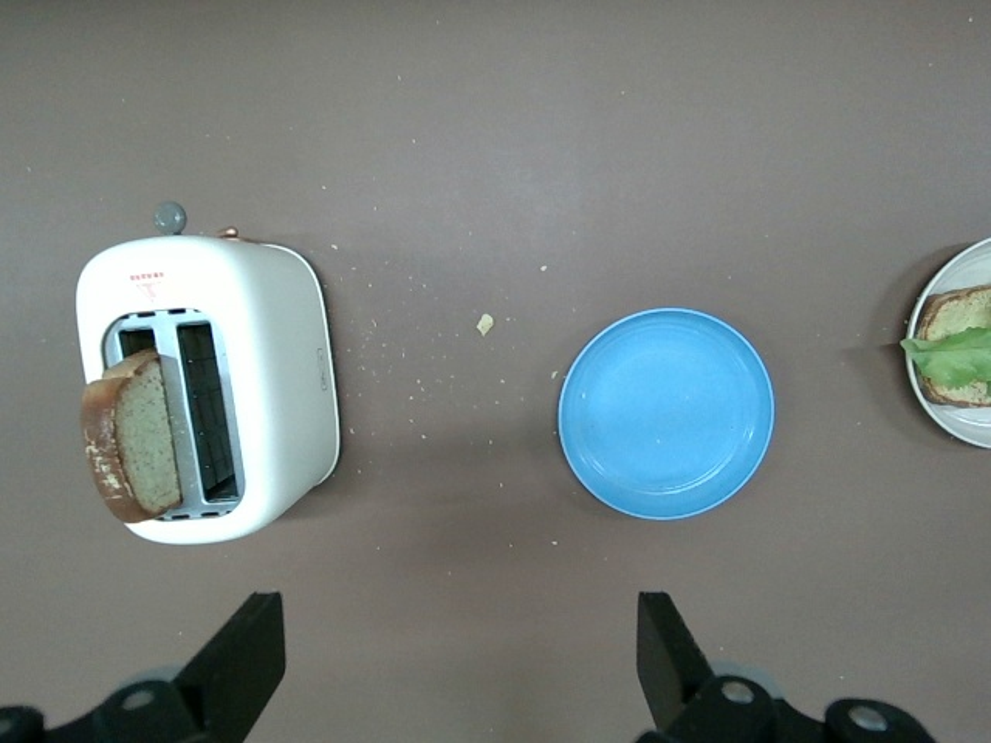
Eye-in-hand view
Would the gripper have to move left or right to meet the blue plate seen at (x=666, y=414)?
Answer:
Right
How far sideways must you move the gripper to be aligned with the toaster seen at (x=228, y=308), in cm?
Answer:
Left: 17.7 cm
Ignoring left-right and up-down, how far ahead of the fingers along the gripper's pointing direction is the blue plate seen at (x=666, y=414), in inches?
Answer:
Around 16.0 in
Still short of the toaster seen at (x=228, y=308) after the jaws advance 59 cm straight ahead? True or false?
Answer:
False
